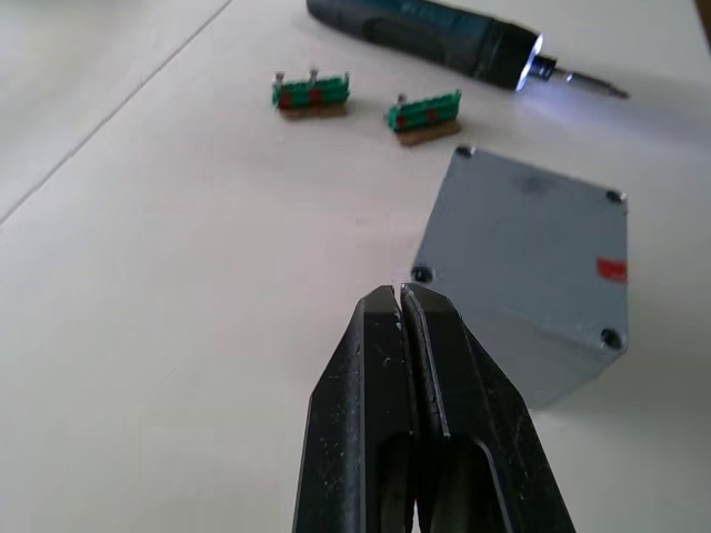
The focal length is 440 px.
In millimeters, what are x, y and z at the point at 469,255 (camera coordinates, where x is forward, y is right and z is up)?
(149, 38, 3)

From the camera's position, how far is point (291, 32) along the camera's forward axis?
329 mm

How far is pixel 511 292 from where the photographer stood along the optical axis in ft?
0.464

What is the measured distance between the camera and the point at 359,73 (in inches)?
11.95

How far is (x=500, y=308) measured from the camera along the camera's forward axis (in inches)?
5.42

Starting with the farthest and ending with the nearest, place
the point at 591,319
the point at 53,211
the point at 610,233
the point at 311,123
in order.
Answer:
1. the point at 311,123
2. the point at 53,211
3. the point at 610,233
4. the point at 591,319

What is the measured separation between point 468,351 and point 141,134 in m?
0.256

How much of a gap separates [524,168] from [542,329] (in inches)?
2.95

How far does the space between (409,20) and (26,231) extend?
262 millimetres

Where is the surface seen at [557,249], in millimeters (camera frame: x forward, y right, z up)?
(154, 71, 6)

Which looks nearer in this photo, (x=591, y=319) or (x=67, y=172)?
(x=591, y=319)

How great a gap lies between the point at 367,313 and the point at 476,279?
7.8cm

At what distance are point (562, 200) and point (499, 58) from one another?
0.154 meters

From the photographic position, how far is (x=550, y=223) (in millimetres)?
161

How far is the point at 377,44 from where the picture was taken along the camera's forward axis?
32.5cm

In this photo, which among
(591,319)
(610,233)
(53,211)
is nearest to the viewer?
(591,319)

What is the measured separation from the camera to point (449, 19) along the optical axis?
0.936 feet

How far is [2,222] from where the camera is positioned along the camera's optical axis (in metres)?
0.216

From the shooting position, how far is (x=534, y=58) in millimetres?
292

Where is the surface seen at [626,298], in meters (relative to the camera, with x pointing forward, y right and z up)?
(0.144, 0.089, -0.011)

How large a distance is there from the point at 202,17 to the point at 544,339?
344mm

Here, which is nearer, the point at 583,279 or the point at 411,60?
the point at 583,279

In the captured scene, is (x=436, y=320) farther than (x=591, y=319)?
No
